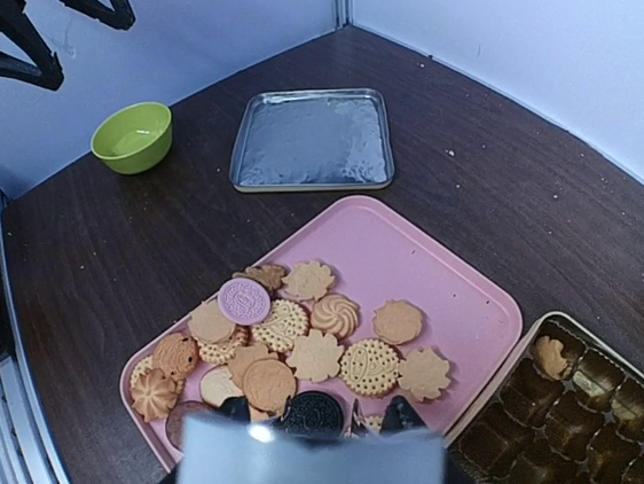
Q1. If I draw an arrow from the gripper to the pink cookie, does it point left or right?
A1. left

Q2. If I draw an arrow from the pink cookie to the gripper, does it point right or left?
A2. right

